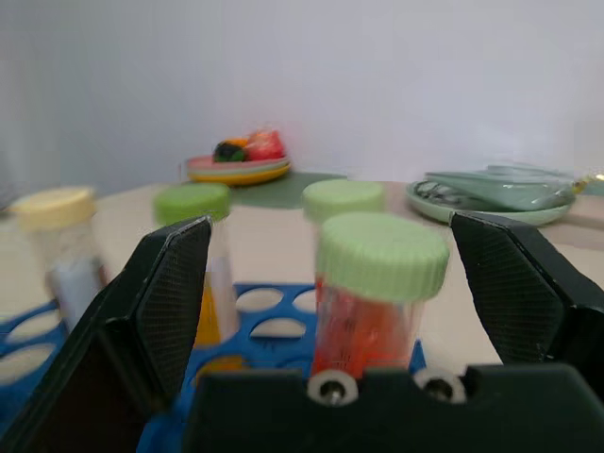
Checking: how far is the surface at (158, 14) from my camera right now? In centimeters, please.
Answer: Around 78.7 cm
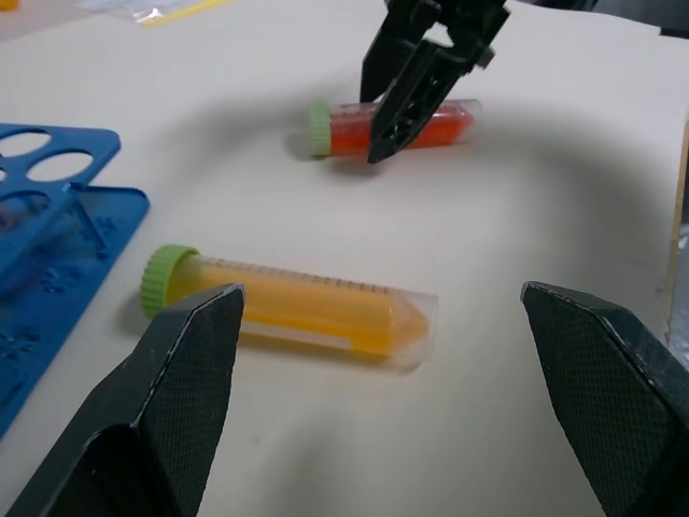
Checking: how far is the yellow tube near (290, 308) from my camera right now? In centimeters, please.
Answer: Around 17.1 cm
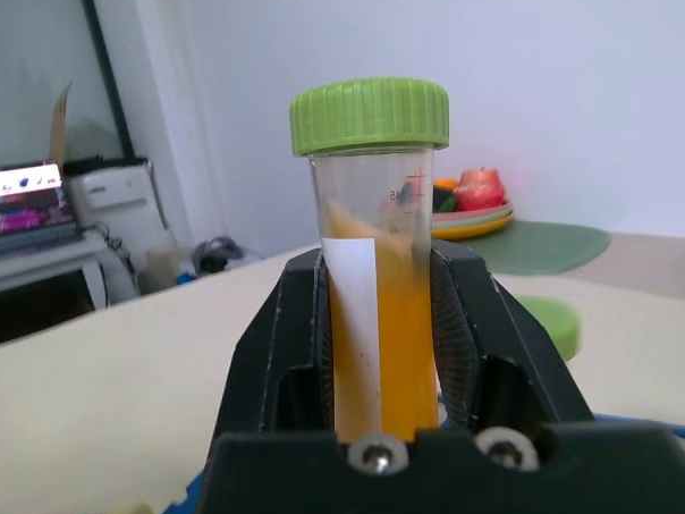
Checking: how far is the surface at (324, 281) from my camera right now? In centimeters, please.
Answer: Around 8.7 cm
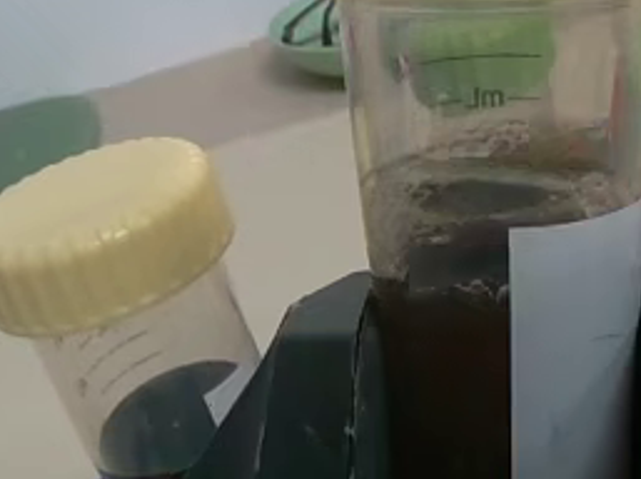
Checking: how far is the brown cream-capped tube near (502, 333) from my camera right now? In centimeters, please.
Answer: Around 7.4 cm
